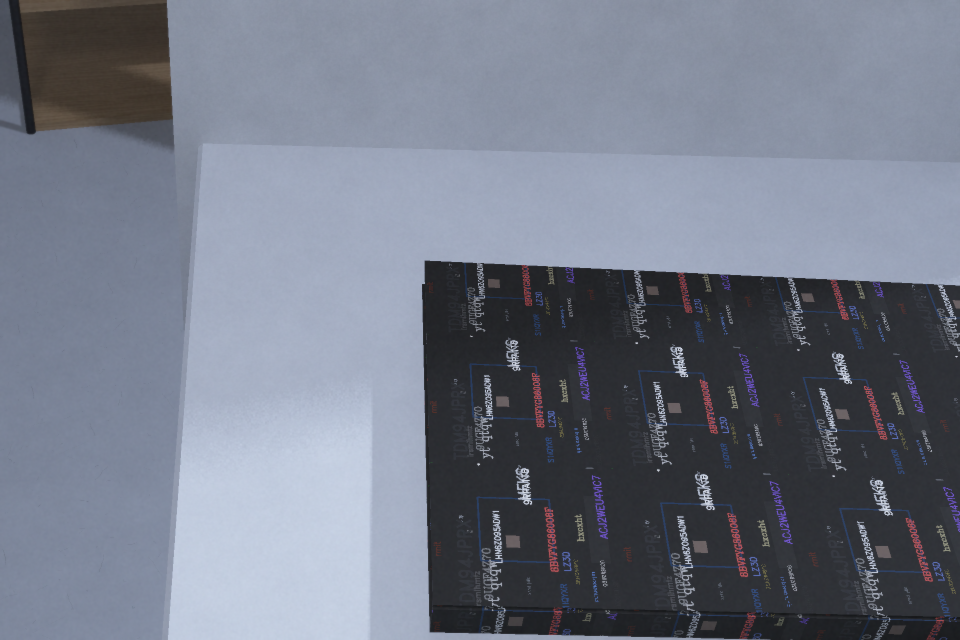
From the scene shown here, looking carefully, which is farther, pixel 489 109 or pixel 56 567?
pixel 56 567

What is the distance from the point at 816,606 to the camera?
47.1 centimetres

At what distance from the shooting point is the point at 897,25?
62.2cm

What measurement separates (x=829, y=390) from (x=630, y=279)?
0.09 m

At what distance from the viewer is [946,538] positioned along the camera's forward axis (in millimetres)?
497

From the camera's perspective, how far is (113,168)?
1708 millimetres

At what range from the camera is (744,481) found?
0.51m

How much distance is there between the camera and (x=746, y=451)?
0.52 m

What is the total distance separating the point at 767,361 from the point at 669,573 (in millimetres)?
110

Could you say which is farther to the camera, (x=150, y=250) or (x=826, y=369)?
(x=150, y=250)

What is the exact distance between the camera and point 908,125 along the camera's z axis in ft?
2.16

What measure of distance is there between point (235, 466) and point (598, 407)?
0.419 ft

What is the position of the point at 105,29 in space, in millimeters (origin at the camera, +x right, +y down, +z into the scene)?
(-476, -369, 1889)

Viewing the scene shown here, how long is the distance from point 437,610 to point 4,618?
909 millimetres

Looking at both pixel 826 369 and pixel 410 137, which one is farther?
pixel 410 137

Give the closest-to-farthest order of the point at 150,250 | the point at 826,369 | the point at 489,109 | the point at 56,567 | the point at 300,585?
the point at 300,585, the point at 826,369, the point at 489,109, the point at 56,567, the point at 150,250

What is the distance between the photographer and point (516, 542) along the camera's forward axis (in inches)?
18.79

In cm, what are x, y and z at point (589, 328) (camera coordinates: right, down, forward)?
(4.1, 0.3, 55.3)

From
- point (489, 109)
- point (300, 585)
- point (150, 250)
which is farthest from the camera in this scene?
point (150, 250)

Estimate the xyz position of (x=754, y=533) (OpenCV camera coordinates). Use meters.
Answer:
(0.090, 0.070, 0.490)

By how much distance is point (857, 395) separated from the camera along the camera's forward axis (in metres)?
0.54

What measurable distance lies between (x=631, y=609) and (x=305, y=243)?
0.695 ft

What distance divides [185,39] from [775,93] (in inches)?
9.84
